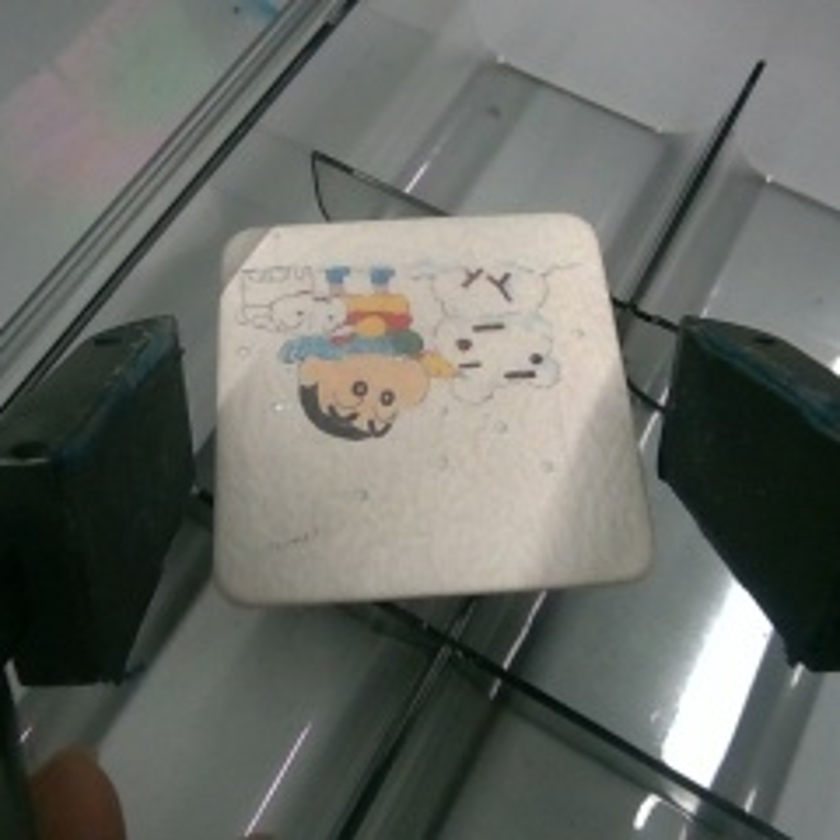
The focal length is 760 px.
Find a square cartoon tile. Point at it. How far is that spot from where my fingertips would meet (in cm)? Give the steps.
Where the fingertips would meet: at (422, 387), depth ≈ 10.8 cm
Square cartoon tile: at (425, 404), depth ≈ 9.9 cm
Ahead = object depth - fingertip depth = 9.9 - 10.8 = -0.9 cm
Right of the fingertips ≈ 0.0 cm
Down from the fingertips ≈ 0.3 cm
Straight-line distance = √(ahead² + right² + down²) = √((-0.9)² + 0.0² + 0.3²) = 0.9 cm
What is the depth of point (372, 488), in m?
0.094
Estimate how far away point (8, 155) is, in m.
0.161
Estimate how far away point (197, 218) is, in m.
0.155
